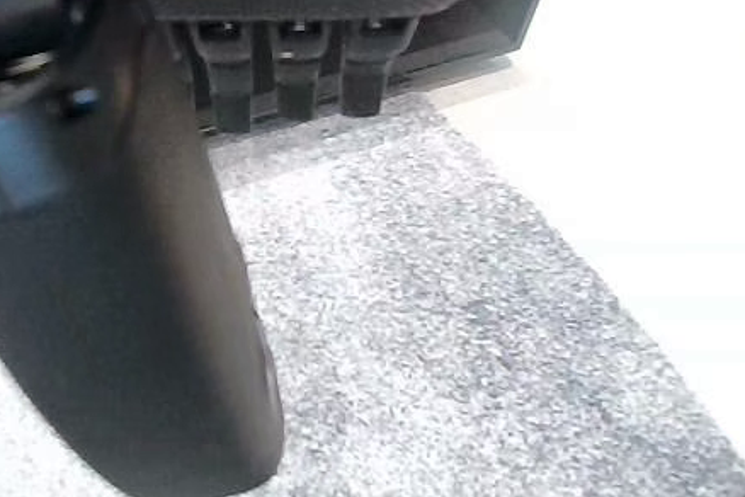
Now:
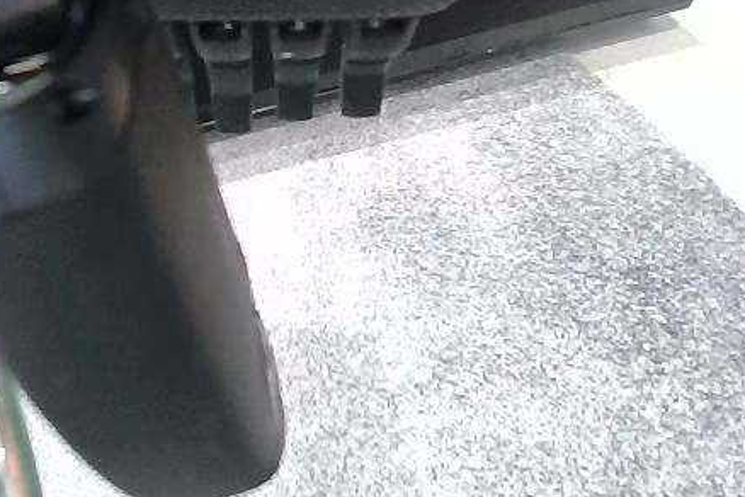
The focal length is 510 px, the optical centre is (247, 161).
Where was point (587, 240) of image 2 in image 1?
[432, 276]
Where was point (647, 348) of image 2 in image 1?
[485, 382]
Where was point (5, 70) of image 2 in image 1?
on the gripper
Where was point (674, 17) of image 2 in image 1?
[509, 58]
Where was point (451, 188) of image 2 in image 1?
[312, 228]
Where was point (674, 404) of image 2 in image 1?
[509, 438]
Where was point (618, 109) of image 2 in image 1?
[460, 146]
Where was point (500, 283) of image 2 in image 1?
[354, 325]
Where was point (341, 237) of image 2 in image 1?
hidden
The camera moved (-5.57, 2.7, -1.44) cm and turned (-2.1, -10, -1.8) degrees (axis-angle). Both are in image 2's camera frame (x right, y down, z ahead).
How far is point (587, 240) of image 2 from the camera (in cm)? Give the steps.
In image 1: (432, 276)
Lens distortion: small
With the camera's turn undone = (432, 276) rotated by (2.1, 10, 1.8) degrees = (535, 273)
Parallax in x = 535 - 587 = -52 px
Pixels from centre = 535 - 247 = 288 px
Depth = (focal length * move right - pixels from centre * move ahead) / parallax = (510 * (-5.57) - 288 * (-1.44)) / (-52) = (-2840.7 - (-414.72)) / (-52) = -2425.98 / (-52) = 46.7 cm
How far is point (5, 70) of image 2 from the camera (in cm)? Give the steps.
In image 1: it moves with the camera, so can't triangulate
Depth: about 5.8 cm
